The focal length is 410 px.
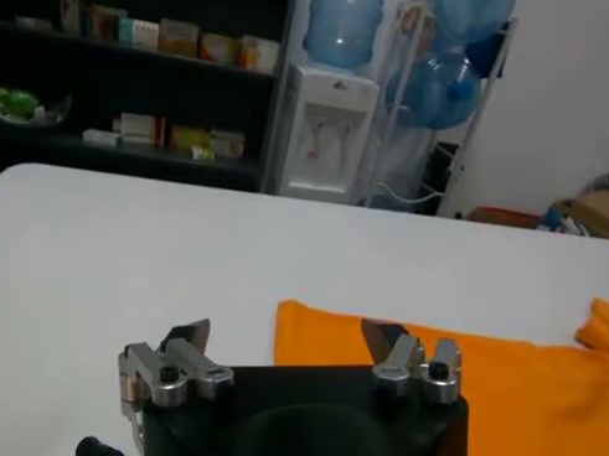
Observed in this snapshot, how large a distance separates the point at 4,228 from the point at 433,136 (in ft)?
6.222

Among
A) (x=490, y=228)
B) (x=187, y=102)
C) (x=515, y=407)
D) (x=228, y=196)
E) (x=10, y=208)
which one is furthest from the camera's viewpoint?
(x=187, y=102)

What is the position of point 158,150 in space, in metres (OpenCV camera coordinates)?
(-0.601, -0.317, 1.627)

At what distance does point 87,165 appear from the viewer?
67.98 inches

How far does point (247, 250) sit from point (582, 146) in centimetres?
230.8

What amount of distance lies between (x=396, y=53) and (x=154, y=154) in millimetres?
1042

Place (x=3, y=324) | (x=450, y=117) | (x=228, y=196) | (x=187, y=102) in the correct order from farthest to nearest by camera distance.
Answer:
(x=187, y=102) → (x=450, y=117) → (x=228, y=196) → (x=3, y=324)

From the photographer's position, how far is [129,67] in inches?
64.15

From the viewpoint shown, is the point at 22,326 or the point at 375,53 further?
the point at 375,53

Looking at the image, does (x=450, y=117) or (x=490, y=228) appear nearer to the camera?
(x=490, y=228)

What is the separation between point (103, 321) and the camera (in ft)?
0.976

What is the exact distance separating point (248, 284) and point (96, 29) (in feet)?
5.166

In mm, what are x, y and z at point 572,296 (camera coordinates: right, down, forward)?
(319, 82, 509)

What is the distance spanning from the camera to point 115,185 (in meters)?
0.505

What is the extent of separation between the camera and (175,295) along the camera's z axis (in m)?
0.343

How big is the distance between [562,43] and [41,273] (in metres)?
2.261

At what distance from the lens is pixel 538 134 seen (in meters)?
2.098

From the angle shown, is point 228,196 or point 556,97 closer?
point 228,196

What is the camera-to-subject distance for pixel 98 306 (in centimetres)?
30.9

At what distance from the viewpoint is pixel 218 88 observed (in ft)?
5.677

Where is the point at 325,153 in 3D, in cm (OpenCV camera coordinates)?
(7.8, -29.0, 159.9)

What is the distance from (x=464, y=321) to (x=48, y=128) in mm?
1674

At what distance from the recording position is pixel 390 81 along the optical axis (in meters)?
1.683
